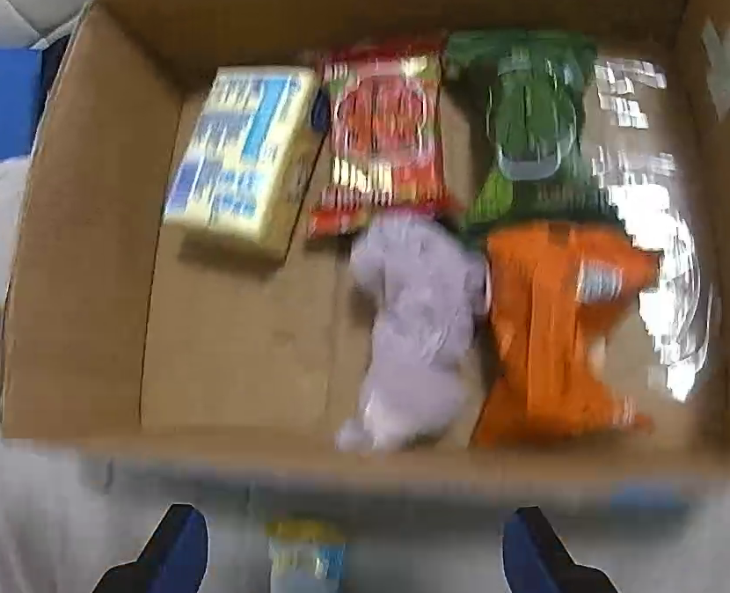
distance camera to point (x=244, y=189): 25.2 centimetres
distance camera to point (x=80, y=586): 27.8 centimetres
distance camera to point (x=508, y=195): 22.9 centimetres
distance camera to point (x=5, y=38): 73.5 centimetres
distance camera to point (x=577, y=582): 7.9 centimetres
